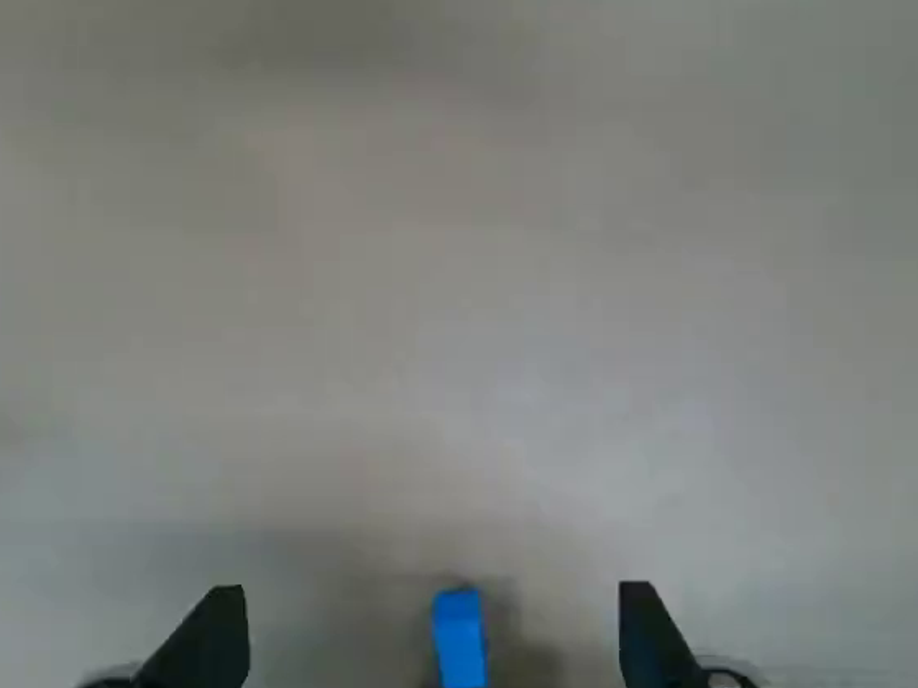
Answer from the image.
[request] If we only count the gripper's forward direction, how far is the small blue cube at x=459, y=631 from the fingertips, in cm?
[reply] around 9.9 cm
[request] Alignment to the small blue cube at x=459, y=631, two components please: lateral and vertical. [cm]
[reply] right: 0.2 cm, down: 6.7 cm
